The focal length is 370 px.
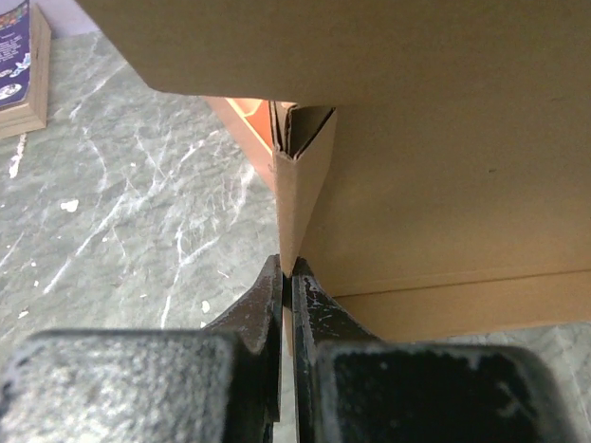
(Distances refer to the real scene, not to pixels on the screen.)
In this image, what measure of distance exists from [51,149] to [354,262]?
10.63 inches

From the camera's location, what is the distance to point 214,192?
0.265 m

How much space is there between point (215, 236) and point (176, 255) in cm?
2.7

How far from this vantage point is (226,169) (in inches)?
10.97

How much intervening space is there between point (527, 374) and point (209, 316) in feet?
0.627

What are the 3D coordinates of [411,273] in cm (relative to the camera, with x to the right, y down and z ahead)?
(6.5, 3.0, 21.0)

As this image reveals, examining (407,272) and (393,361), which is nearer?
(393,361)

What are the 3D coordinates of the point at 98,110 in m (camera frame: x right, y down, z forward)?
(-0.178, -0.100, 0.332)

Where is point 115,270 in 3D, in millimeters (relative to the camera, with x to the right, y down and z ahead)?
(-113, 31, 230)

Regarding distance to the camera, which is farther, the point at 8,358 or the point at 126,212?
the point at 126,212

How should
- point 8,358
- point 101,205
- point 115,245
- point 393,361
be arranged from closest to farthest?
point 393,361, point 8,358, point 115,245, point 101,205

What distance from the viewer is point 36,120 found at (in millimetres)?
315

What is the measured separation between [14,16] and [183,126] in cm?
26.5

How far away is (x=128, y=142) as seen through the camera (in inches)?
11.91

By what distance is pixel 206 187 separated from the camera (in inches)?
10.56

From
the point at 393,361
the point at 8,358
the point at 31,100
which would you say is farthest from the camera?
the point at 31,100

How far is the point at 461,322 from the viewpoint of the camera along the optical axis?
0.213 metres

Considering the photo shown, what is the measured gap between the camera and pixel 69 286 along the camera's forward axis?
0.226 m

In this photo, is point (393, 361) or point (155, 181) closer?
point (393, 361)

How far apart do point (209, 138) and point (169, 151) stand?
0.033 metres

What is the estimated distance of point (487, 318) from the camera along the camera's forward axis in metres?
0.214

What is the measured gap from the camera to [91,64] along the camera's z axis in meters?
0.380
